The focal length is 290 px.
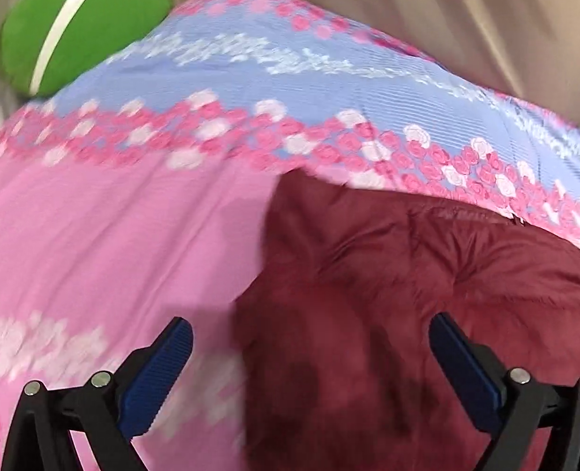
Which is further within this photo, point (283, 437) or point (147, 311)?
point (147, 311)

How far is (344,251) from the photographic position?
185 millimetres

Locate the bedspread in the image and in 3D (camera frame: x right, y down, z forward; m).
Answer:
(89, 232), at (-0.174, -0.002, 0.208)

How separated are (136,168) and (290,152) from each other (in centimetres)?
16.0

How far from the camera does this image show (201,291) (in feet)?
0.63

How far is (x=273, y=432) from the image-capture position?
0.420ft

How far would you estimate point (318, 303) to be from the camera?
0.16m

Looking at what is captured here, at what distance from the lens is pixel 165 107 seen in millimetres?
317

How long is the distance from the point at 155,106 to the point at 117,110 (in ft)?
0.19

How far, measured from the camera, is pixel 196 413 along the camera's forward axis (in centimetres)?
14.1

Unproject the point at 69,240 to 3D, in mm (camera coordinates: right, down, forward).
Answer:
(-192, 4, 200)

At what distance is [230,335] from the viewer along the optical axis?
176mm

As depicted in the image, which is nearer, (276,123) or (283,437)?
(283,437)

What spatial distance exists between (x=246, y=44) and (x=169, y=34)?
0.451 ft

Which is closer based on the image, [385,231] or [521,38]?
[385,231]

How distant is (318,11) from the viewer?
1.334 feet

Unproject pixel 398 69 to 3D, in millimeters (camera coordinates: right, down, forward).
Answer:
(177, -281, 408)

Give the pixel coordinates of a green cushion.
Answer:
(75, 20)

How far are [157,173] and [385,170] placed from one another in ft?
0.76
